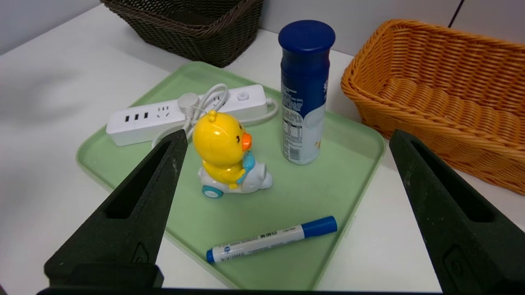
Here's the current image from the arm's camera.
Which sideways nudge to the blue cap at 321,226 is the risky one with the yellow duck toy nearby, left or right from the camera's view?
left

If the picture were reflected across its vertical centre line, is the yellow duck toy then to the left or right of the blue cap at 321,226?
right

